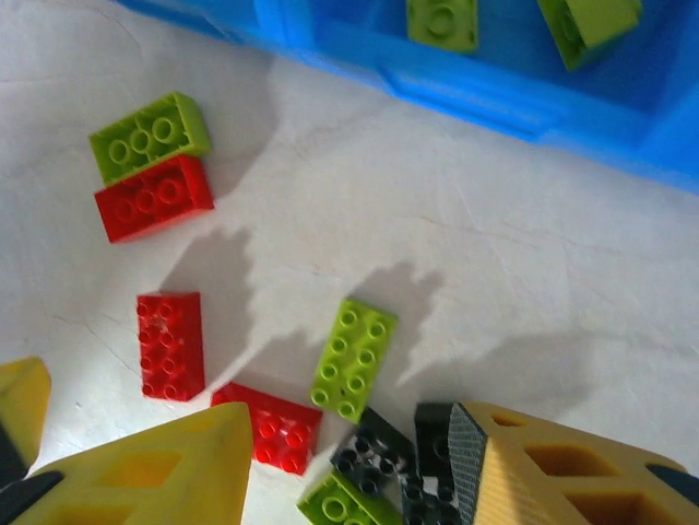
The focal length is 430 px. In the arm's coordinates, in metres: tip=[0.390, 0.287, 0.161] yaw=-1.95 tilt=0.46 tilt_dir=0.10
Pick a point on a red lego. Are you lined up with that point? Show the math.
Red lego: at (170, 191)
Going straight down, the gripper lands at: (409, 315)
Gap right in the image ≈ -0.131 m
Gap up in the image ≈ 0.070 m
Image right, in the arm's axes = (cos(yaw), sin(yaw)) = (cos(-1.95), sin(-1.95)) = (-0.370, -0.929)
Image up, in the arm's axes = (-sin(yaw), cos(yaw)) = (0.929, -0.370)
Move = gap right * image right + gap up * image up = -0.131 * (-0.370, -0.929) + 0.070 * (0.929, -0.370) = (0.114, 0.096) m
New position = tip + move = (0.390, 0.287) + (0.114, 0.096) = (0.504, 0.383) m
Distance to move = sqrt(0.114^2 + 0.096^2) = 0.149 m
Lined up (within 0.02 m)? 0.149 >= 0.02, so no
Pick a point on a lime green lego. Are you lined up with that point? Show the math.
Lime green lego: at (166, 128)
Going straight down, the gripper lands at: (409, 315)
Gap right in the image ≈ -0.134 m
Gap up in the image ≈ 0.106 m
Image right, in the arm's axes = (cos(yaw), sin(yaw)) = (cos(-1.95), sin(-1.95)) = (-0.370, -0.929)
Image up, in the arm's axes = (-sin(yaw), cos(yaw)) = (0.929, -0.370)
Move = gap right * image right + gap up * image up = -0.134 * (-0.370, -0.929) + 0.106 * (0.929, -0.370) = (0.148, 0.085) m
New position = tip + move = (0.390, 0.287) + (0.148, 0.085) = (0.538, 0.372) m
Distance to move = sqrt(0.148^2 + 0.085^2) = 0.171 m
Lined up (within 0.02 m)? 0.171 >= 0.02, so no
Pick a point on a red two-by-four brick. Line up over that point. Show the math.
Red two-by-four brick: at (168, 316)
Going straight down, the gripper lands at: (409, 315)
Gap right in the image ≈ -0.135 m
Gap up in the image ≈ -0.001 m
Image right, in the arm's axes = (cos(yaw), sin(yaw)) = (cos(-1.95), sin(-1.95)) = (-0.370, -0.929)
Image up, in the arm's axes = (-sin(yaw), cos(yaw)) = (0.929, -0.370)
Move = gap right * image right + gap up * image up = -0.135 * (-0.370, -0.929) + (-0.001) * (0.929, -0.370) = (0.049, 0.126) m
New position = tip + move = (0.390, 0.287) + (0.049, 0.126) = (0.439, 0.413) m
Distance to move = sqrt(0.049^2 + 0.126^2) = 0.135 m
Lined up before moving (within 0.02 m)? 0.135 >= 0.02, so no
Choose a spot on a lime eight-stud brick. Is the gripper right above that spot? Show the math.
Lime eight-stud brick: at (333, 502)
Going straight down, the gripper lands at: (409, 315)
Gap right in the image ≈ -0.041 m
Gap up in the image ≈ -0.103 m
Image right, in the arm's axes = (cos(yaw), sin(yaw)) = (cos(-1.95), sin(-1.95)) = (-0.370, -0.929)
Image up, in the arm's axes = (-sin(yaw), cos(yaw)) = (0.929, -0.370)
Move = gap right * image right + gap up * image up = -0.041 * (-0.370, -0.929) + (-0.103) * (0.929, -0.370) = (-0.081, 0.076) m
New position = tip + move = (0.390, 0.287) + (-0.081, 0.076) = (0.309, 0.363) m
Distance to move = sqrt((-0.081)^2 + 0.076^2) = 0.111 m
Lined up (within 0.02 m)? 0.111 >= 0.02, so no
